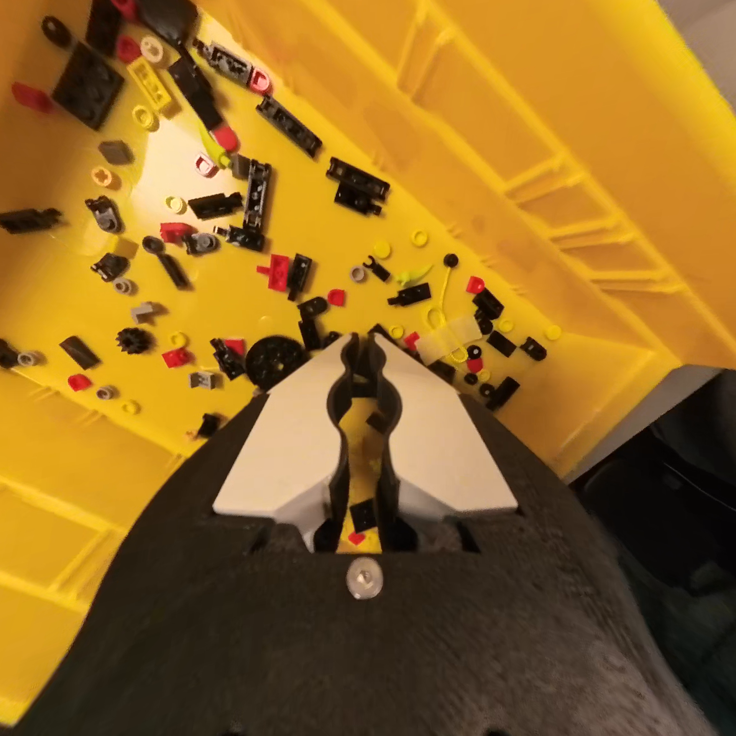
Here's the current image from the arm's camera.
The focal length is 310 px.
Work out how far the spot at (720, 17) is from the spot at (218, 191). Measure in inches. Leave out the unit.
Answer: 9.4
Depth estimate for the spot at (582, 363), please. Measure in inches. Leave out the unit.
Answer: 6.0
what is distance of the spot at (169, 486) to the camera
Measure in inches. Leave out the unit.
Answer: 2.7
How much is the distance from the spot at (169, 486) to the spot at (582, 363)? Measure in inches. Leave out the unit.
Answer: 6.9
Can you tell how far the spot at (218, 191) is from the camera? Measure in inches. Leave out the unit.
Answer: 5.5
